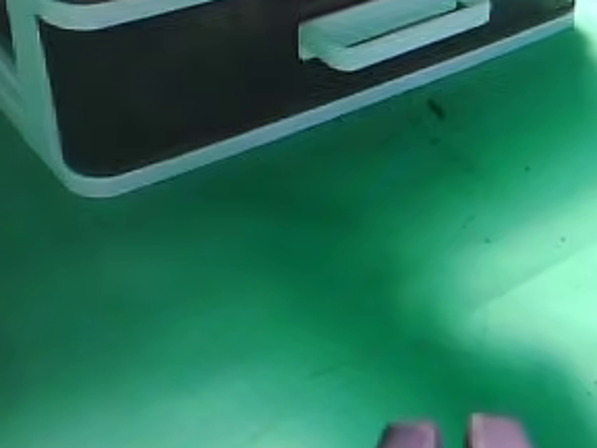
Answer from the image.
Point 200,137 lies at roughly 50.4 cm from the camera.
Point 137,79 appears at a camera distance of 46.1 cm.
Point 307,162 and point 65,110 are 12.1 cm apart.
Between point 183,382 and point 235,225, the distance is 9.3 cm.
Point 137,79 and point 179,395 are 14.1 cm apart.
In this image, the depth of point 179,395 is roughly 41.5 cm.
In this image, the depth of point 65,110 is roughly 46.1 cm.
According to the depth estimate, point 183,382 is 41.9 cm from the camera.
